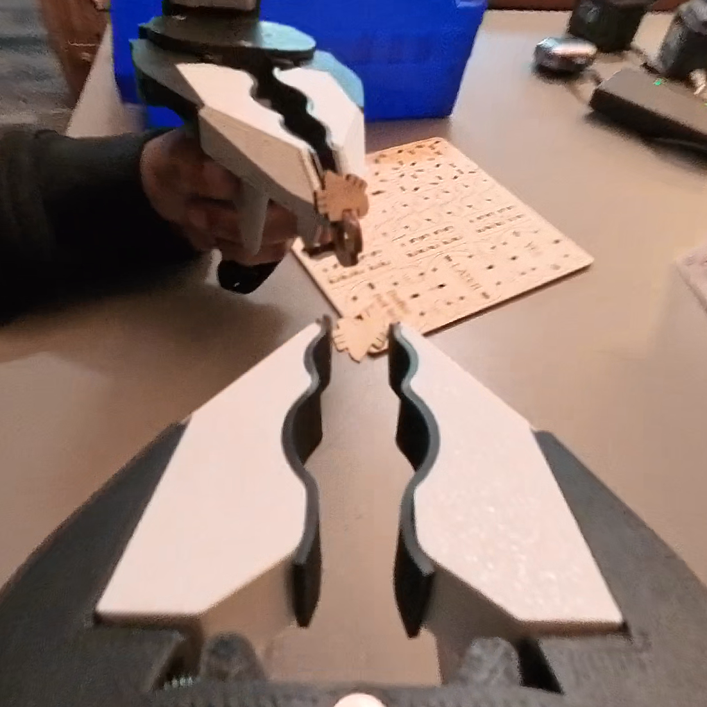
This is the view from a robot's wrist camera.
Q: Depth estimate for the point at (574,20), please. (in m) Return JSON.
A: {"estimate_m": 0.63}
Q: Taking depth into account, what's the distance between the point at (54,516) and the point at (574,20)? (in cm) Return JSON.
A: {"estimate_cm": 73}
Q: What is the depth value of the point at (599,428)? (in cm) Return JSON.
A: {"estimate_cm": 28}
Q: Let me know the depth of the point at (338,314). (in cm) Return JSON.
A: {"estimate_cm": 32}
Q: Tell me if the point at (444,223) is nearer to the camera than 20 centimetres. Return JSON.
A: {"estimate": false}
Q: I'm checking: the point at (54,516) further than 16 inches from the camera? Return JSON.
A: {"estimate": false}
